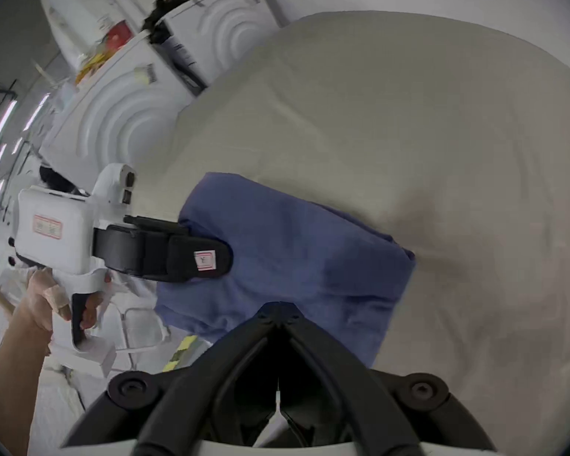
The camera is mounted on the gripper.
In this picture, how far from the camera is the shirt @ [290, 256] (meters)? 0.183 meters
The spot at [302, 69] farther than the spot at [375, 361] by (meters)? 0.232 meters
Where along the depth axis is the spot at [185, 193], counting from the camera (meters)? 0.366 meters
What's the camera-distance offset of the spot at [270, 116] beyond the spot at [267, 291] (meters)? 0.162 meters
